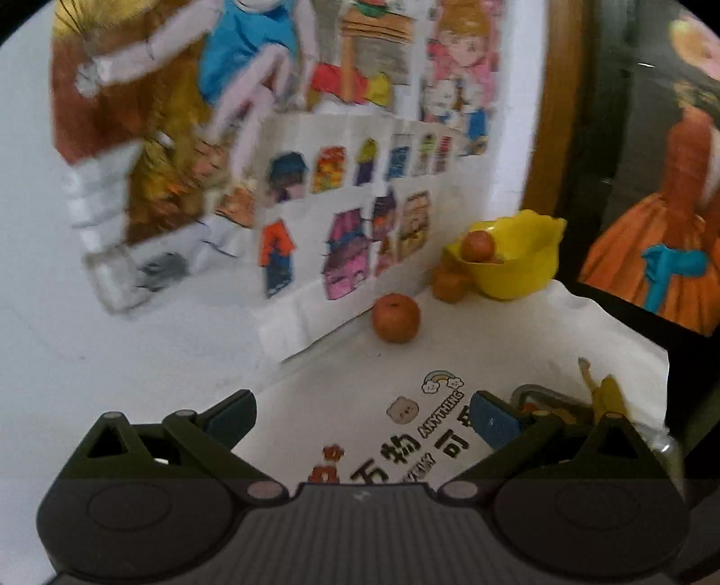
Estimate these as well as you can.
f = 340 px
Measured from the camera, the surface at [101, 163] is 15 cm away.
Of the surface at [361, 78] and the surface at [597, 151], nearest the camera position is the surface at [361, 78].
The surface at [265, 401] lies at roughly 37 cm from the camera.
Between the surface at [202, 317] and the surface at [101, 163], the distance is 17 cm.
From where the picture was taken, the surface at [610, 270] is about 76 cm away.
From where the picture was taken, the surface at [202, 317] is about 28 cm away.
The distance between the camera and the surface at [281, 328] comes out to 36 cm.
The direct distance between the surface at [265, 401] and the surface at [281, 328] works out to 9 cm.
